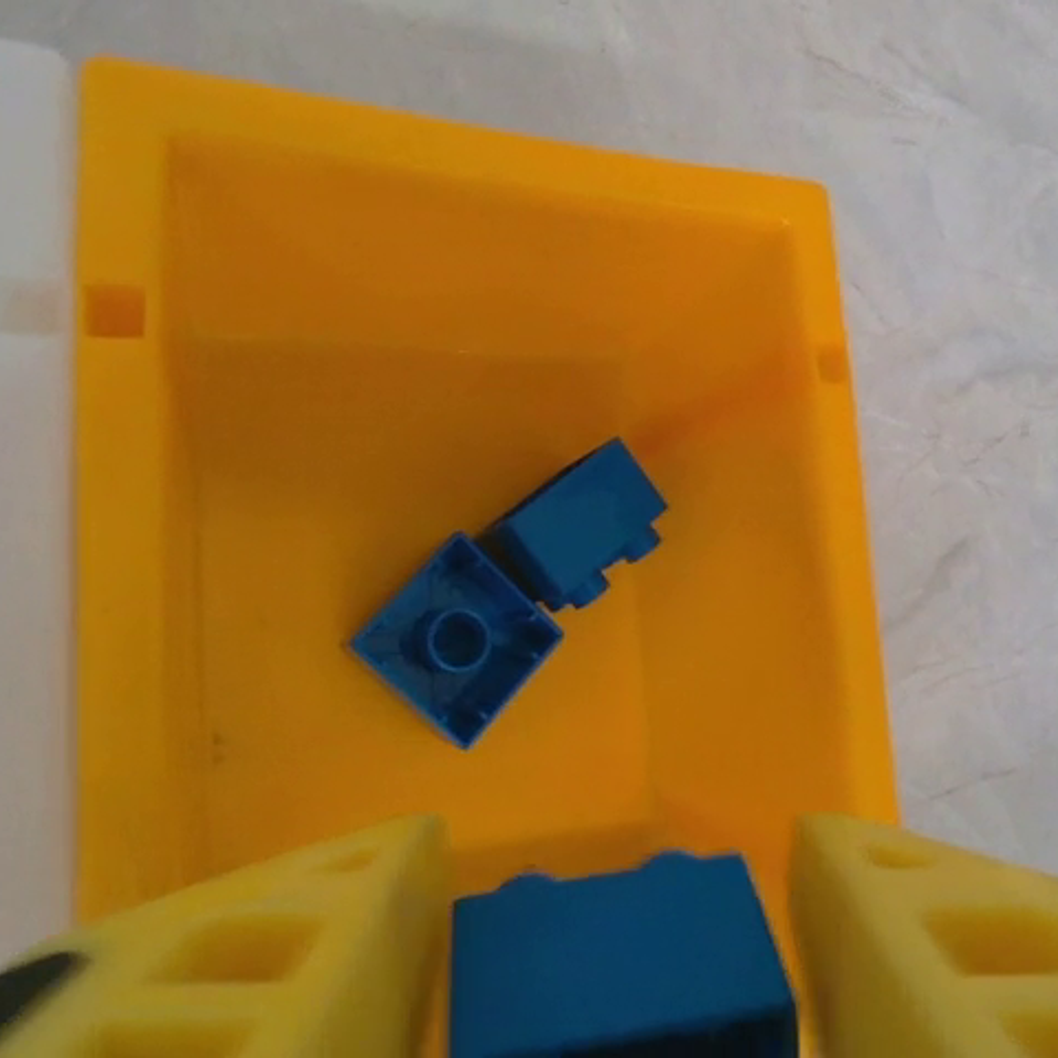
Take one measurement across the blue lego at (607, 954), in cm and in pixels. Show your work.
Physical span ≈ 3.0 cm
Edges: (452, 954), (776, 954)
Span in pixels = 776 - 452 = 324 px
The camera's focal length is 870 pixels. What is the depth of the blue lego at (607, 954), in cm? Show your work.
Depth = focal length · physical span / span in pixels = 870 · 3.0 / 324 = 8.1 cm
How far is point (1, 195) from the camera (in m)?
0.10
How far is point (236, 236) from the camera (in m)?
0.14
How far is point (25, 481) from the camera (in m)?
0.10
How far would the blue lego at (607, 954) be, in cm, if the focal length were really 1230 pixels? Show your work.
Depth = focal length · physical span / span in pixels = 1230 · 3.0 / 324 = 11.4 cm
